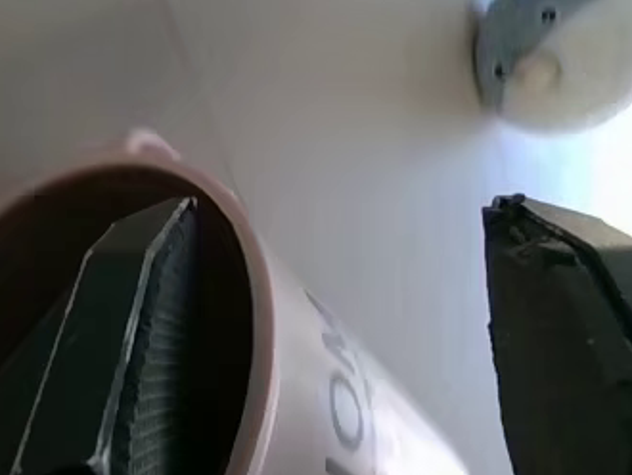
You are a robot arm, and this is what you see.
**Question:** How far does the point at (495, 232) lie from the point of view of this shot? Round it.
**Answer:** about 10 cm

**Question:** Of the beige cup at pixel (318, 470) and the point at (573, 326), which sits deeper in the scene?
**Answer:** the beige cup at pixel (318, 470)

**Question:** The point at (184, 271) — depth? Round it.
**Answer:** about 9 cm

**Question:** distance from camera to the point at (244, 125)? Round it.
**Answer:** about 20 cm

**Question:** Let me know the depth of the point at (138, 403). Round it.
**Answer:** about 7 cm

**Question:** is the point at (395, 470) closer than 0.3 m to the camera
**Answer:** yep

